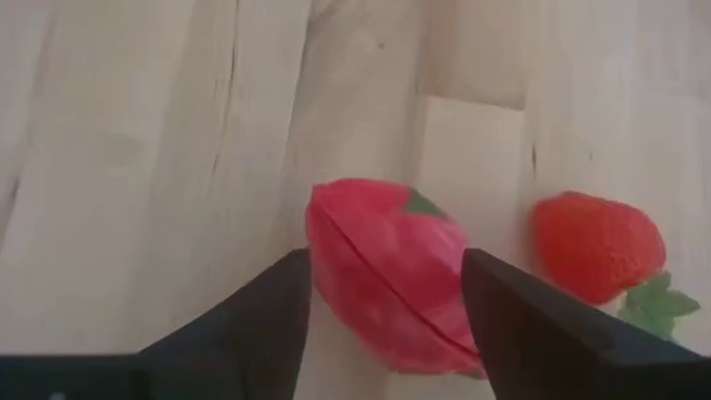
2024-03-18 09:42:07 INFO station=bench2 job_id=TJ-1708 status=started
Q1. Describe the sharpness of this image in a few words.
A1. Soft and slightly blurry

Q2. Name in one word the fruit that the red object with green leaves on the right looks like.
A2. Strawberry

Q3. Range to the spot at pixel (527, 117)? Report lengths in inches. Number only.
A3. 6.7

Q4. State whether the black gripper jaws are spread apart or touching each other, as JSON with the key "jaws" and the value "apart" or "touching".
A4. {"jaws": "apart"}

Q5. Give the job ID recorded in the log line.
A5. TJ-1708

